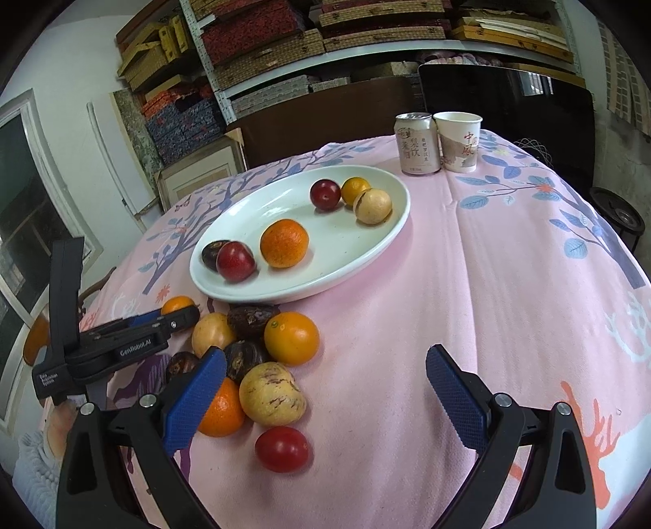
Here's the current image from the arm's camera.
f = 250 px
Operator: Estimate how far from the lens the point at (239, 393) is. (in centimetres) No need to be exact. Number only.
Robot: 14
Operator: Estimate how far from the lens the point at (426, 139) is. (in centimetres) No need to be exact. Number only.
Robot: 30
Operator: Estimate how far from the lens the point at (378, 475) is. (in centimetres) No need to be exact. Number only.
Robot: 10
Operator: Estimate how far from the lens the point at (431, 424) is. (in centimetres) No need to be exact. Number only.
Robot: 12
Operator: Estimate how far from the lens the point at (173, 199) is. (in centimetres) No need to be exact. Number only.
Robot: 125
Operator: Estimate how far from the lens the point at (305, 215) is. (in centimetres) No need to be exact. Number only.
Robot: 32
